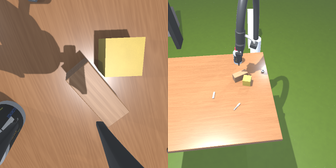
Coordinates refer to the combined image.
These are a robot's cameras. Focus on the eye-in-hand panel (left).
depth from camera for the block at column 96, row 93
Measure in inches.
8.3
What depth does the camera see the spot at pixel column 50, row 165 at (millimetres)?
298
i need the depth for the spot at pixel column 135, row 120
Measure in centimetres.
28.7
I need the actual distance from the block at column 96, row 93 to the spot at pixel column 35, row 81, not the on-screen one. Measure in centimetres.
10.6
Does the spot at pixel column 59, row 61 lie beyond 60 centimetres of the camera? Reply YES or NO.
NO.
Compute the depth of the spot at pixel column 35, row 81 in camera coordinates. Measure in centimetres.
24.9
